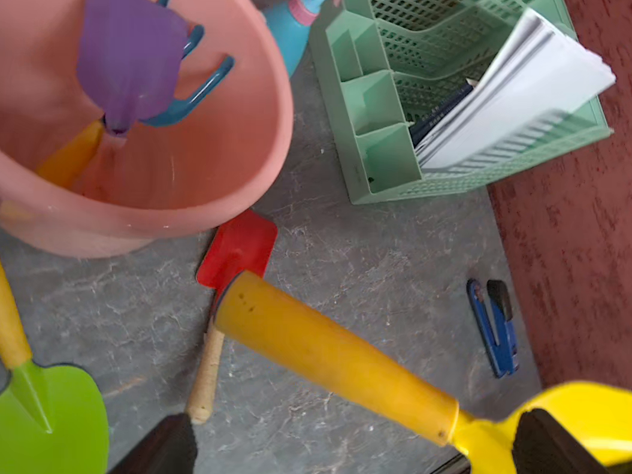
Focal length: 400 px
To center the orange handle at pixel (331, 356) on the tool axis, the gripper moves 0.4 in to the left and 1.3 in down.
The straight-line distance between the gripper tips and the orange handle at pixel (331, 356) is 2.4 in.
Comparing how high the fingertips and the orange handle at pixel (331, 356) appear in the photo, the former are lower.
